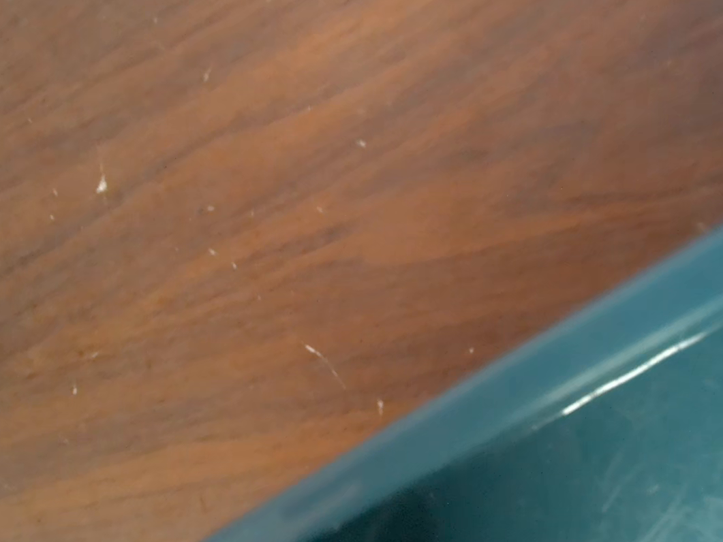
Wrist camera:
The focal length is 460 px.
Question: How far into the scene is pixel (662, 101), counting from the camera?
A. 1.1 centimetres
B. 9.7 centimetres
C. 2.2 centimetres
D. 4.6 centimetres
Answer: B

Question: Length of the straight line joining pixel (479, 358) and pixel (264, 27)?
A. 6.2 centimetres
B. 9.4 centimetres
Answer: B

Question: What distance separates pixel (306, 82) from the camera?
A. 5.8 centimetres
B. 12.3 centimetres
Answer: B

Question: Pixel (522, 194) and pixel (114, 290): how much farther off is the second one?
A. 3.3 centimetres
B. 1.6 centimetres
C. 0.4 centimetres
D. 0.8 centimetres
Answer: A

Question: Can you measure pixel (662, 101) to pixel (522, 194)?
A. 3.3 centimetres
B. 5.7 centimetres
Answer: A

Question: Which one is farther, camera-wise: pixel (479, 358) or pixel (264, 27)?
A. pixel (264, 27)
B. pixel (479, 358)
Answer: A

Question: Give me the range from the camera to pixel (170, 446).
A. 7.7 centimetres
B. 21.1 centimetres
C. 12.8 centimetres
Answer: C

